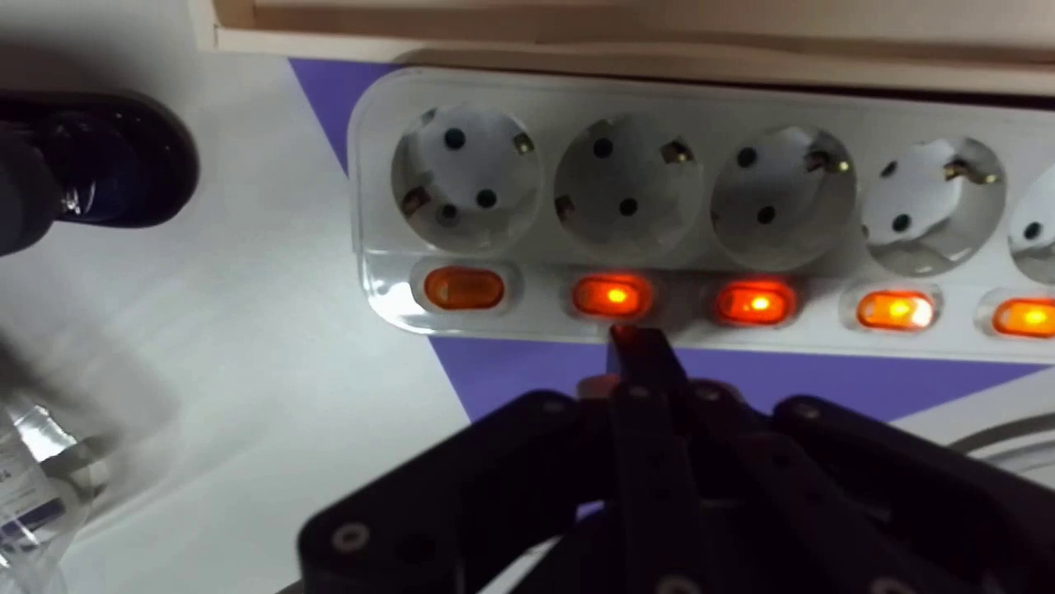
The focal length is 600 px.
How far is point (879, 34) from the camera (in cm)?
18.2
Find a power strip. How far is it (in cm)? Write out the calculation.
Location: (540, 182)
Edge pixels: (696, 346), (709, 87)
Size in the image = √((709 - 696)² + (346 - 87)²) = 259 px
Actual size ≈ 7.3 cm
Depth = focal length · actual size / size in the image = 600 · 7.3 / 259 = 16.9 cm
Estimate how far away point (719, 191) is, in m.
0.175
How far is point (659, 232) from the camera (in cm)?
17.1
